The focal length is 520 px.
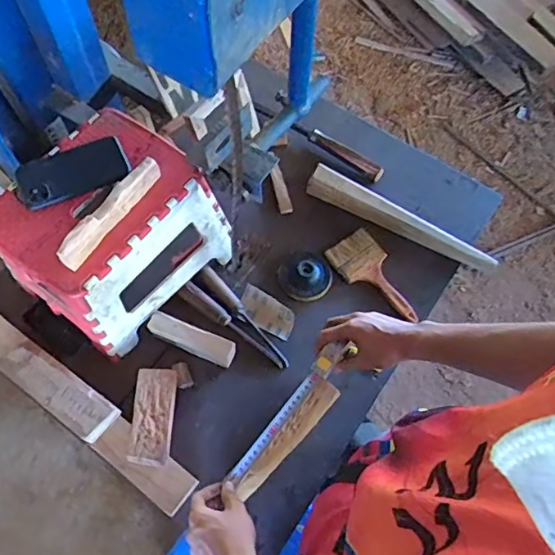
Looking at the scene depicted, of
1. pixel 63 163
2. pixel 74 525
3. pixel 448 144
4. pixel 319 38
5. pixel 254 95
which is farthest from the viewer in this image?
pixel 319 38

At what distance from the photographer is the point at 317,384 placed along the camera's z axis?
771 millimetres

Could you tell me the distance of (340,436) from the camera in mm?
796

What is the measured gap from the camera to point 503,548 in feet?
0.84

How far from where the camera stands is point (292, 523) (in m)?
0.76

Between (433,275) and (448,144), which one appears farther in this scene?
(448,144)

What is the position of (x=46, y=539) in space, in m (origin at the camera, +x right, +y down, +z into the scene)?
(-0.601, 0.682, 1.353)

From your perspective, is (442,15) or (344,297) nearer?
(344,297)

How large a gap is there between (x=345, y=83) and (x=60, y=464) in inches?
64.29

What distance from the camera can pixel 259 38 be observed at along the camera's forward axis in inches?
18.42

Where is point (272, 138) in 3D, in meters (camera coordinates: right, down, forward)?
(-0.007, -0.200, 0.752)

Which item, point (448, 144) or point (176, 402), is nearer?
point (176, 402)

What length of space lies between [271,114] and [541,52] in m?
1.38

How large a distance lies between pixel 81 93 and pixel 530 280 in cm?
139.1

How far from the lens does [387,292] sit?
2.900 ft

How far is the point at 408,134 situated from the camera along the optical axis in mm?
1977

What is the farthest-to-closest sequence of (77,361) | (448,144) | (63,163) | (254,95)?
(448,144) → (254,95) → (77,361) → (63,163)

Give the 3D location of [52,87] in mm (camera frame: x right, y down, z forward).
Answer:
(-463, -392, 1073)

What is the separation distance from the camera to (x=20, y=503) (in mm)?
1379

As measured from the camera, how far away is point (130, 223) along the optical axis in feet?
2.35

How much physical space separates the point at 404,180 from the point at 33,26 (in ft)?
2.42

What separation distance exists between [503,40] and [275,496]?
6.116ft

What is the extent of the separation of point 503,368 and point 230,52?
46.1cm
